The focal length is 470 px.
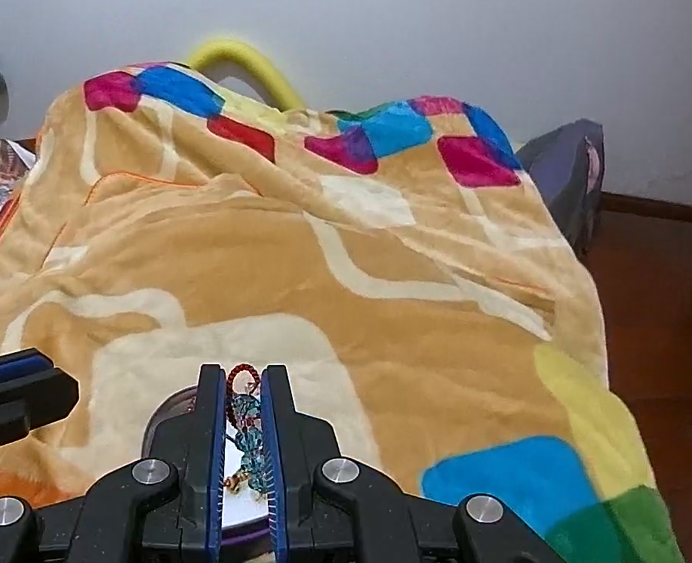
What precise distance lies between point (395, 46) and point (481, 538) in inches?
57.10

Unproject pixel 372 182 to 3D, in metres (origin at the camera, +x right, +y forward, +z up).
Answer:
(0.040, 0.658, 0.139)

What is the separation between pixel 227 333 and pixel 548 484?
0.23 metres

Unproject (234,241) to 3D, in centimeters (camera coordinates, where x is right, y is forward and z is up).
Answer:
(-8.7, 35.6, 3.1)

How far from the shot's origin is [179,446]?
8.5 centimetres

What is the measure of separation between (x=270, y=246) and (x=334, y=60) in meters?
1.17

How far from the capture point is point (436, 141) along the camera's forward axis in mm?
681

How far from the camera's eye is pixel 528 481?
0.24 metres

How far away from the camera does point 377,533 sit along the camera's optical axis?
0.07m

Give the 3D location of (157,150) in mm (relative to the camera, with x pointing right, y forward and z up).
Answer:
(-239, 551, 171)

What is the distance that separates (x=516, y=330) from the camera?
33.6 centimetres

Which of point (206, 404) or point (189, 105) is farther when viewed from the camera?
point (189, 105)

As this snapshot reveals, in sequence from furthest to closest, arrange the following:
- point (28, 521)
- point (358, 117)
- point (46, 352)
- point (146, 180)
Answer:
1. point (358, 117)
2. point (146, 180)
3. point (46, 352)
4. point (28, 521)

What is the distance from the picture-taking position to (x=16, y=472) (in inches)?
7.75

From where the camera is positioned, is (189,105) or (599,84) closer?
(189,105)

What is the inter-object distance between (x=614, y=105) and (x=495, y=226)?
48.64 inches

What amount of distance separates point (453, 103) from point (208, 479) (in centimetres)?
75.3

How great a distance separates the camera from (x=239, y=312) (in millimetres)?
319

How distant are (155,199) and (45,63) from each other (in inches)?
52.50

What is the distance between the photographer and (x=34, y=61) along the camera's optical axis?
1.26m

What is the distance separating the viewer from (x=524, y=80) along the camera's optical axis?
135.0 centimetres

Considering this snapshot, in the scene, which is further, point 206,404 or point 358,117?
point 358,117

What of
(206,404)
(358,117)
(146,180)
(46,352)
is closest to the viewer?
(206,404)
